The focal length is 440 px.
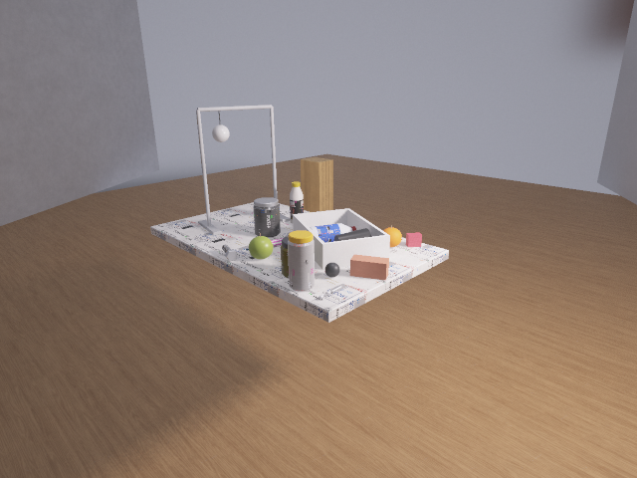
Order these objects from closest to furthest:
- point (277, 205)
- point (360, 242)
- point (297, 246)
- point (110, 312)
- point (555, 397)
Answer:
point (297, 246)
point (360, 242)
point (277, 205)
point (555, 397)
point (110, 312)

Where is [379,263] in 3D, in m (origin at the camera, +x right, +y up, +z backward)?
(0.156, -0.062, -1.120)

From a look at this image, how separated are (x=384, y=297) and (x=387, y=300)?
0.039m

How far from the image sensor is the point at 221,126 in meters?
1.447

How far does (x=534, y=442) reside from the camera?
149.7 centimetres

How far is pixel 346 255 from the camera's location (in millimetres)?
1206

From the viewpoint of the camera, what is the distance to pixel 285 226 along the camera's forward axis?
5.121 ft

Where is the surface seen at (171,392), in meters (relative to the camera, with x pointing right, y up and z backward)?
(-0.588, -0.616, -1.759)

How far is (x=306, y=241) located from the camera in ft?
3.388

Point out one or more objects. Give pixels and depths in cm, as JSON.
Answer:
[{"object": "block", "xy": [369, 267], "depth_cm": 113.2}, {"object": "bottle", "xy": [296, 200], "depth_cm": 155.7}, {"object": "jar", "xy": [267, 217], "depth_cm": 142.2}]

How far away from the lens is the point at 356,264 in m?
1.141

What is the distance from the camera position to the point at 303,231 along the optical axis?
1072 millimetres

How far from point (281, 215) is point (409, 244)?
0.526 meters

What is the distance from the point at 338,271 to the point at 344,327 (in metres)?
1.138

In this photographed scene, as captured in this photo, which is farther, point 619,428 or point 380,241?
point 619,428

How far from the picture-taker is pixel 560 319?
7.423ft

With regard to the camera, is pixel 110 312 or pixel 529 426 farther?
pixel 110 312

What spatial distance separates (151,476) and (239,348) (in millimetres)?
724
